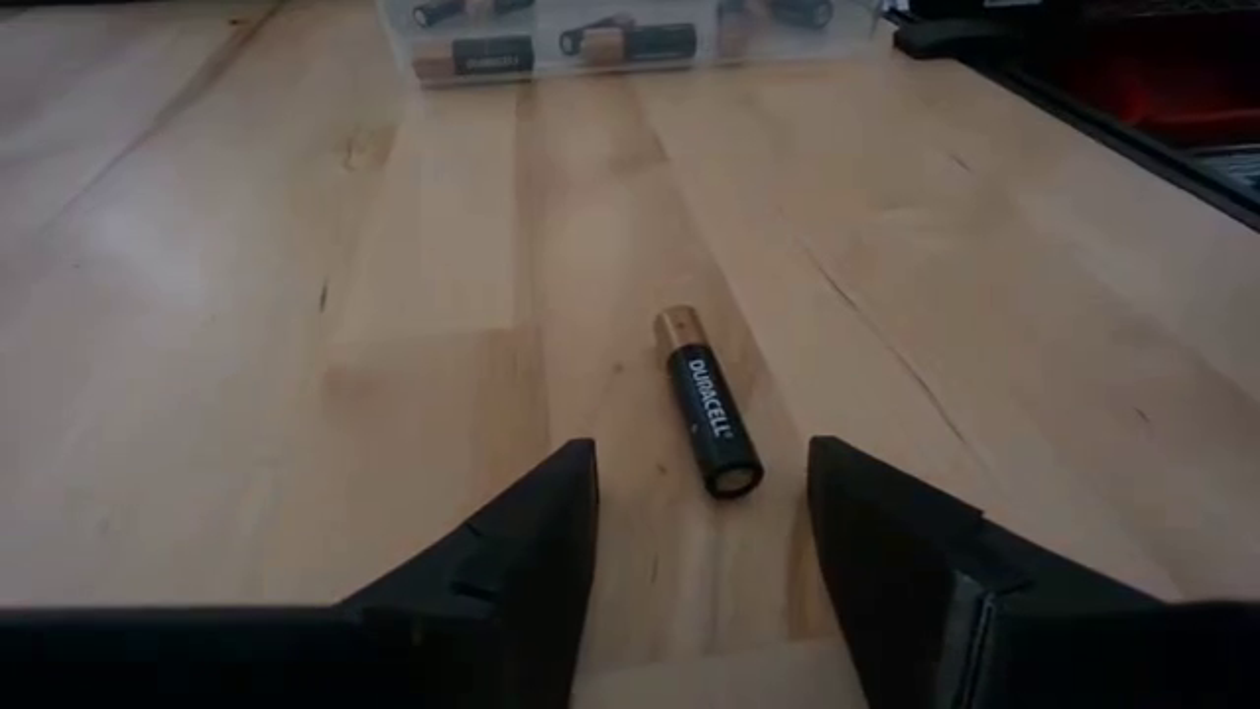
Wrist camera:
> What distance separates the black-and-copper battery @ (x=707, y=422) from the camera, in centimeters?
11.2 centimeters
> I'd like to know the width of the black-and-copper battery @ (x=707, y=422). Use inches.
0.4 inches
